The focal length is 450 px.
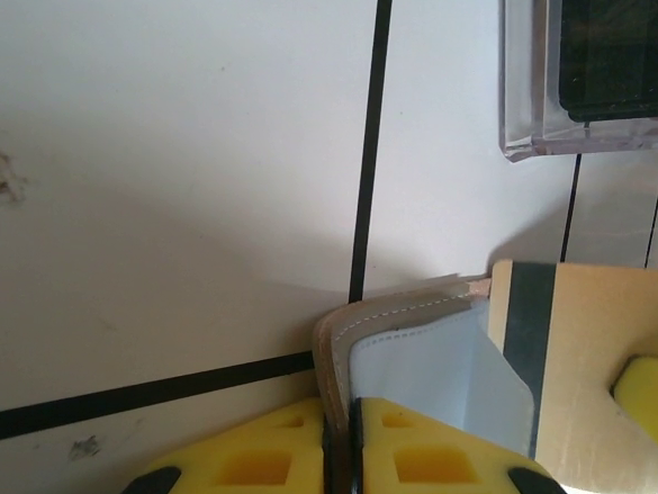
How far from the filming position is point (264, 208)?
0.077 meters

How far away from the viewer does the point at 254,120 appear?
0.074 meters

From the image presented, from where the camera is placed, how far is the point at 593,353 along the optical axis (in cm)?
12.5

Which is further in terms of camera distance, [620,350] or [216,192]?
[620,350]

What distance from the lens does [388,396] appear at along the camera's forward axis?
100mm

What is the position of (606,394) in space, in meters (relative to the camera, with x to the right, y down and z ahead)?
(0.081, 0.043, 0.126)

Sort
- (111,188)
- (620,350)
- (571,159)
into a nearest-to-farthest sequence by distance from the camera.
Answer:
(111,188) → (620,350) → (571,159)

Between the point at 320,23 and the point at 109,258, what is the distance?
0.053 metres

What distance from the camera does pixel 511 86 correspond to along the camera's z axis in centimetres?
11.7

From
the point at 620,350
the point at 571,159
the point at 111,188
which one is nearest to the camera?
the point at 111,188

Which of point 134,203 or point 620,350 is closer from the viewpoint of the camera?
point 134,203

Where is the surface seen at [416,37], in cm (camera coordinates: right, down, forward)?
(1.9, -4.4, 9.4)

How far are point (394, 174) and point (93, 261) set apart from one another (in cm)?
6.1

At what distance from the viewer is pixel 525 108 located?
0.122 m

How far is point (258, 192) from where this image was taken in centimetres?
7.6

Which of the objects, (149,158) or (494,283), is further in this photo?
(494,283)

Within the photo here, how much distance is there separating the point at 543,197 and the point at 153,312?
122 mm

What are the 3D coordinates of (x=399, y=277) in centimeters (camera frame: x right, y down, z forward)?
(1.6, 0.7, 10.2)

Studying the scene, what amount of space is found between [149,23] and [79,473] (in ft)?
0.213

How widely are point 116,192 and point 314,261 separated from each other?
0.122 ft

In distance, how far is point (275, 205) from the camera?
0.258ft

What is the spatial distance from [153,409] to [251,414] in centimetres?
1.9

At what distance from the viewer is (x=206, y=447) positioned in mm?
69
